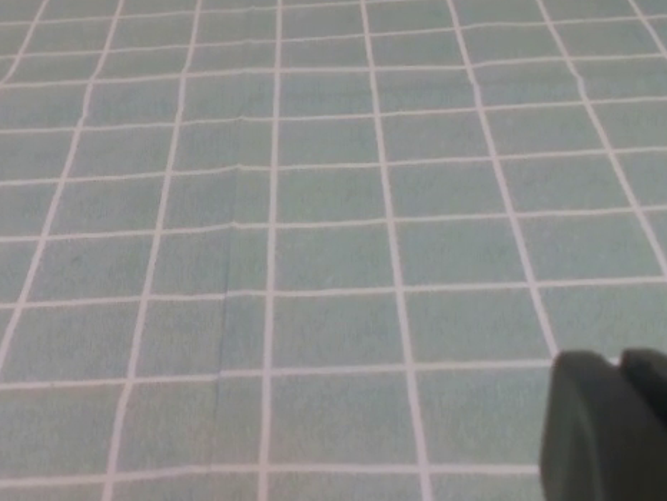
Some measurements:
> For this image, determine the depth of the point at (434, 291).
roughly 325 mm
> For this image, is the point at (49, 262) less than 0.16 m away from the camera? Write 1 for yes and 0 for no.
0
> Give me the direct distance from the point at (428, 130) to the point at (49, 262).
roughly 181 mm
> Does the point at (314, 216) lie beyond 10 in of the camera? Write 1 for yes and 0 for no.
1
